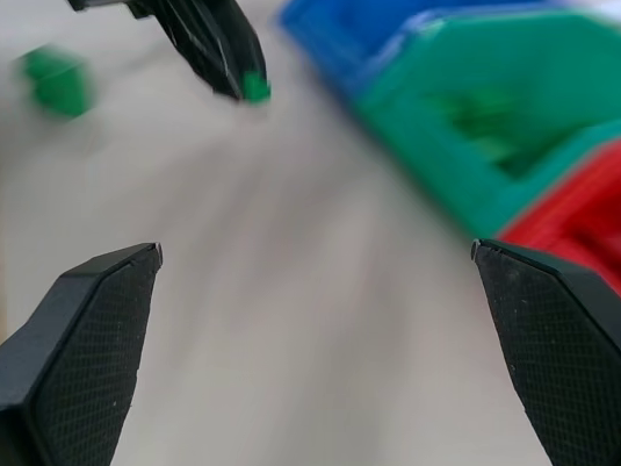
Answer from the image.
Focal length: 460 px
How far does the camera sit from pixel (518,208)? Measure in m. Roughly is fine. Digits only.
0.21

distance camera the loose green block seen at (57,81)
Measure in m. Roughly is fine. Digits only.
0.25

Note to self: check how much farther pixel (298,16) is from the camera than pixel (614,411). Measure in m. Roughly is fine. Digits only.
0.26

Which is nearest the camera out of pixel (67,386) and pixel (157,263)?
pixel (67,386)

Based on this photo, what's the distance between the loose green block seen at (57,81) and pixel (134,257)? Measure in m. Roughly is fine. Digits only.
0.22

